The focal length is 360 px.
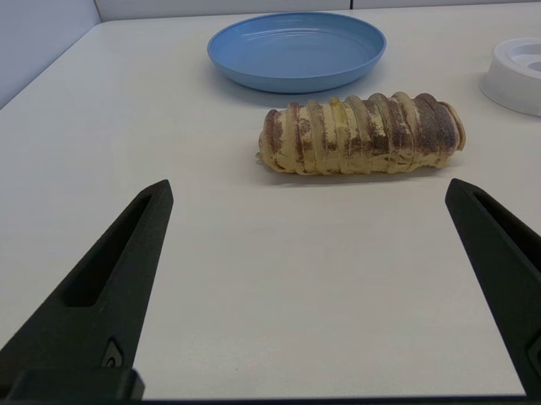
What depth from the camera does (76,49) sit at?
0.52 meters

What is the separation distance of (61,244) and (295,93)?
0.25m

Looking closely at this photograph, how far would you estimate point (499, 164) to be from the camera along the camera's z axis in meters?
0.27

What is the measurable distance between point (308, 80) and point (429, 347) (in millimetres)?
262

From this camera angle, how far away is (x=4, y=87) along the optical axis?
40.5cm

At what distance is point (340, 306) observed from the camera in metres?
0.19

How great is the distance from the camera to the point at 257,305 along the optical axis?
195mm

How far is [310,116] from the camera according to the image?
26.2 cm

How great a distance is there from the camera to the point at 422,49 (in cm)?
44.5

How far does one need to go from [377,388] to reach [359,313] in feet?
0.13

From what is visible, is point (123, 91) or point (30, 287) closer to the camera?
point (30, 287)

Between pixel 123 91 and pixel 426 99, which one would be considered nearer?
pixel 426 99

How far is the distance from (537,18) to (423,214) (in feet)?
1.56

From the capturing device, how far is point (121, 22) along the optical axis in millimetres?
605

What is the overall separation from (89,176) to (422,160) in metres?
0.25

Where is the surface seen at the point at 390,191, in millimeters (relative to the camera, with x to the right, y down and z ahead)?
(86, -8, 255)

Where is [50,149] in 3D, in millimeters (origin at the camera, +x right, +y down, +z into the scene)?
(-193, -46, 327)

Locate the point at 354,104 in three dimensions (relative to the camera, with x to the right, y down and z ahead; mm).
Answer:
(63, -73, 269)

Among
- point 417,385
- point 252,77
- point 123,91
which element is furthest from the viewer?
point 123,91

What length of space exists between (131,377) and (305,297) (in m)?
0.14

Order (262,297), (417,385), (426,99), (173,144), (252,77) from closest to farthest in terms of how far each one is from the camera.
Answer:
(417,385)
(262,297)
(426,99)
(173,144)
(252,77)

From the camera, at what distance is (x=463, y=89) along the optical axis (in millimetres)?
360

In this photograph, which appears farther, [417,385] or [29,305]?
[29,305]
